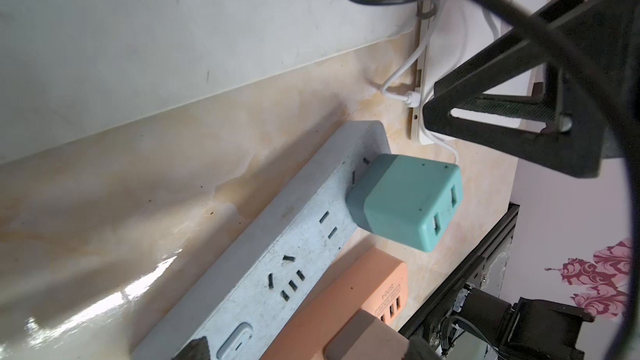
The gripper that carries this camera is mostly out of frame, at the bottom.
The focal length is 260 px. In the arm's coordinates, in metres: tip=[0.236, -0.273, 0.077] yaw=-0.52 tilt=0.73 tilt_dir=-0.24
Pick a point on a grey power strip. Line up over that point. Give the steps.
Grey power strip: at (270, 261)
Spot straight below the gripper: (250, 305)
Error right in the image ≈ 0.012 m
Error up in the image ≈ 0.018 m
Image right, in the arm's axes = (cos(yaw), sin(yaw)) = (cos(-0.52), sin(-0.52)) = (0.868, -0.497)
Image up, in the arm's axes = (-sin(yaw), cos(yaw)) = (0.497, 0.868)
Move = error right × image right + error up × image up = 0.012 × (0.868, -0.497) + 0.018 × (0.497, 0.868) = (0.019, 0.010) m
New position = tip + move = (0.236, -0.273) + (0.019, 0.010) = (0.255, -0.263) m
Length of the move = √(0.019² + 0.010²) = 0.021 m
Lined up already (within 0.02 m)? 0.021 ≥ 0.02, so no
